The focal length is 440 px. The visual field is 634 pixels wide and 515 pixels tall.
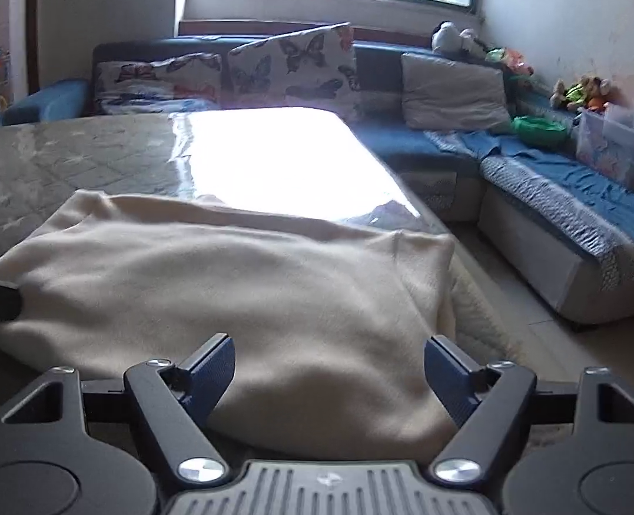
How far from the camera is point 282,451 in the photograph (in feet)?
0.506

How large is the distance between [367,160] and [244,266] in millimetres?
280

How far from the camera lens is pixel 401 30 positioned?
260.4cm

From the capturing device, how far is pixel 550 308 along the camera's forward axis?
135.9 centimetres

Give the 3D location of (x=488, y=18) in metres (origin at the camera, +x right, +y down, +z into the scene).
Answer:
(1.200, -1.673, 2.569)

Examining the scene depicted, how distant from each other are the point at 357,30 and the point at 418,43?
39.6 cm

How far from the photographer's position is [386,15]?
8.354ft

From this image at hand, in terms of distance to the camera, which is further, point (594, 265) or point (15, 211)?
point (594, 265)

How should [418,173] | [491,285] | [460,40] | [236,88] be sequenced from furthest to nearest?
1. [460,40]
2. [236,88]
3. [418,173]
4. [491,285]

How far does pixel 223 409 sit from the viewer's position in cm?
15.8

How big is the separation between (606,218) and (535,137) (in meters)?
0.740

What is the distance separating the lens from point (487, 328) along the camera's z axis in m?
0.230

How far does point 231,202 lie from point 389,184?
0.153m

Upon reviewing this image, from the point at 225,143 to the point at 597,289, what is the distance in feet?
3.873

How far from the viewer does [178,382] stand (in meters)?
0.093

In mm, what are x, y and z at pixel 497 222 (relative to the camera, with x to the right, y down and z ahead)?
(703, -133, 1598)

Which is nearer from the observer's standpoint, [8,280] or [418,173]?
[8,280]

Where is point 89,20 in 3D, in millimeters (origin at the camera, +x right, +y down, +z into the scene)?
(-1146, -1155, 1721)

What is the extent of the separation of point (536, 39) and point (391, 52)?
0.991m

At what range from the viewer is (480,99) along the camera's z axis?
2022 millimetres

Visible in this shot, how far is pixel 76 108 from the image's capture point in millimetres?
1541

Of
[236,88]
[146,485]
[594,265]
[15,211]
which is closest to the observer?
[146,485]
